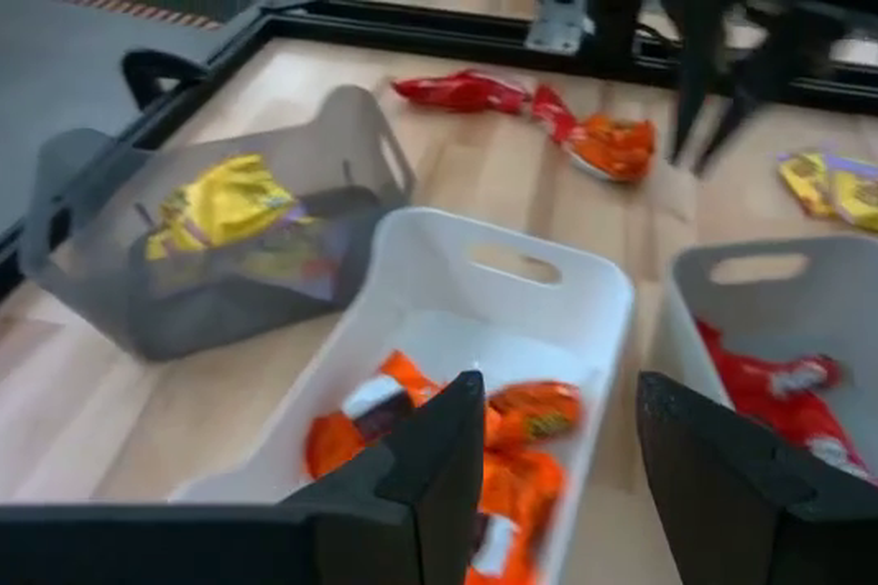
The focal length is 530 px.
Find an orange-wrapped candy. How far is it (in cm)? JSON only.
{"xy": [536, 408], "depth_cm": 28.1}
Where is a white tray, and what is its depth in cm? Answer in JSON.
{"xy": [446, 309], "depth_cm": 34.0}
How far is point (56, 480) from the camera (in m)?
0.267
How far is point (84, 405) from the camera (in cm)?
29.4
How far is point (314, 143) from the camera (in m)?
0.391
